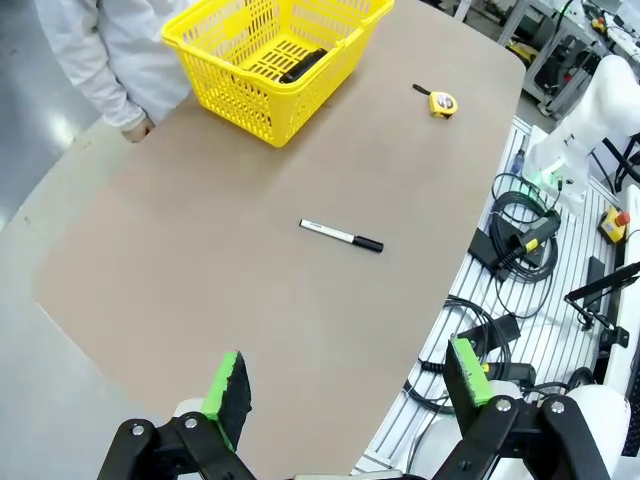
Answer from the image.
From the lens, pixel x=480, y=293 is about 729 millimetres away.
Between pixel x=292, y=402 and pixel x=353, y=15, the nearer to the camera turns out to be pixel x=292, y=402.
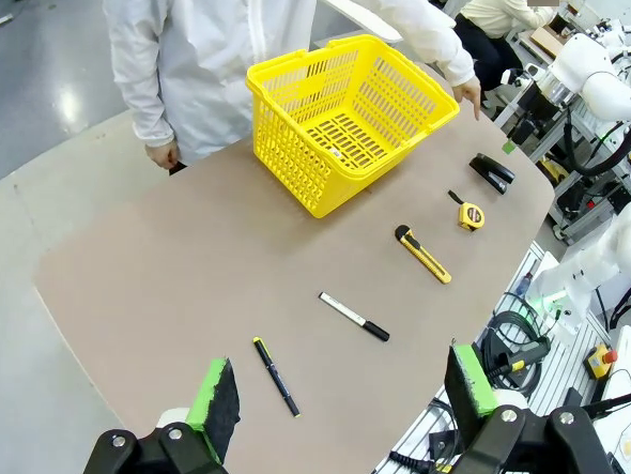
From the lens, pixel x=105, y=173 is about 1601 millimetres away.
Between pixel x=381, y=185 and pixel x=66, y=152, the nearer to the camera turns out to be pixel x=381, y=185.
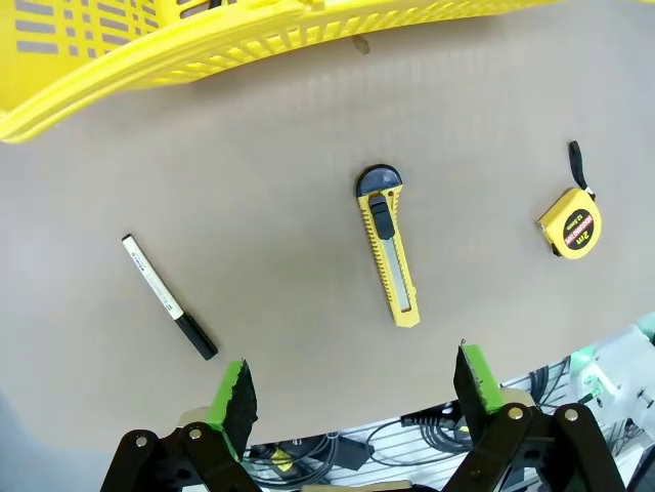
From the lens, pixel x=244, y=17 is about 89 millimetres away.
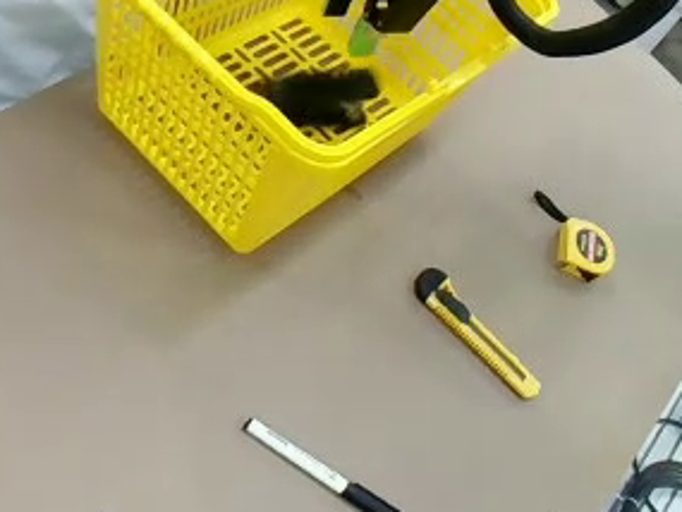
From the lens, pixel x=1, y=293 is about 605 millimetres away.
